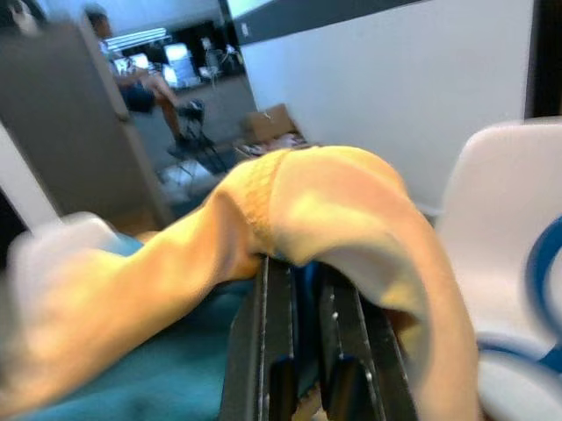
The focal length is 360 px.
What's the depth to the surface at <320, 345>?
Answer:
6.9cm
depth check: the surface at <320, 333> vs the surface at <230, 281>, which is farther
Answer:
The surface at <230, 281>
How long would a straight line from the surface at <346, 248> to the surface at <320, 345> be?
Answer:
2.0cm
From this vantage point, how far off is the surface at <300, 253>?
Answer:
7.5cm
